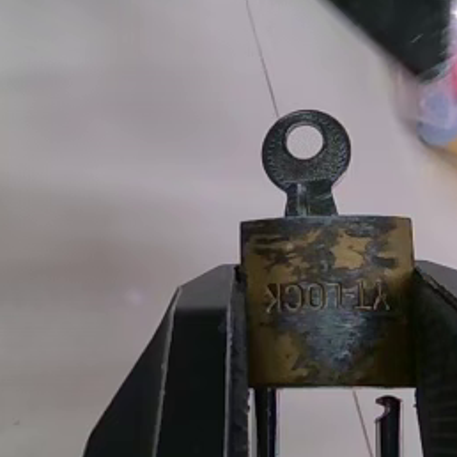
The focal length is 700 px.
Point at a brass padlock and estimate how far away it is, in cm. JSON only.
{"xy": [326, 273], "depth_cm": 9.4}
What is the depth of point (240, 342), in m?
0.082
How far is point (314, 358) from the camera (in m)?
0.091
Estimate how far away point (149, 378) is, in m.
0.071
